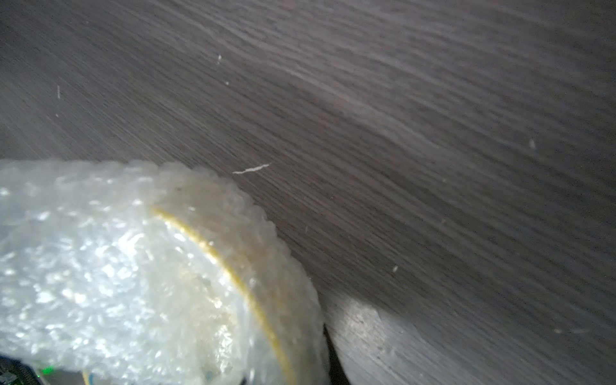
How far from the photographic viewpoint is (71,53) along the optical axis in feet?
0.49

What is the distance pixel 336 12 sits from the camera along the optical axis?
0.09 metres

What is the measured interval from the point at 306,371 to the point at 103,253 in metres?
0.07

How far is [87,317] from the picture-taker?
0.238 feet

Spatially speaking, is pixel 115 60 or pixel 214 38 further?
pixel 115 60

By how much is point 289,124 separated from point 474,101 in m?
0.07

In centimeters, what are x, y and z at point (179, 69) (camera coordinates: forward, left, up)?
(11.8, 6.5, 6.3)

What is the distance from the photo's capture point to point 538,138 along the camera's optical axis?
70 millimetres

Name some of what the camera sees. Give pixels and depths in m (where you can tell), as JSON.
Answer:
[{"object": "grey table", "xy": [399, 133], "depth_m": 0.084}, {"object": "yellow-rimmed bowl", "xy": [229, 269]}]

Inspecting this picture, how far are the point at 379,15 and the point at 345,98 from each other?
29mm

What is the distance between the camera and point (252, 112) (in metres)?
0.10

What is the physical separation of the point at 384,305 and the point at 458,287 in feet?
0.10

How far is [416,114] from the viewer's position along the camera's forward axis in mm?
81

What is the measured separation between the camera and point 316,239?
0.10 meters

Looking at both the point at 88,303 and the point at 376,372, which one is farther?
the point at 376,372

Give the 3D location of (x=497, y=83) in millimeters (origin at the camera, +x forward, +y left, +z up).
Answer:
(71, -66, 34)

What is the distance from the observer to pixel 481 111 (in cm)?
7.4

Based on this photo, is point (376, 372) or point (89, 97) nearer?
point (376, 372)
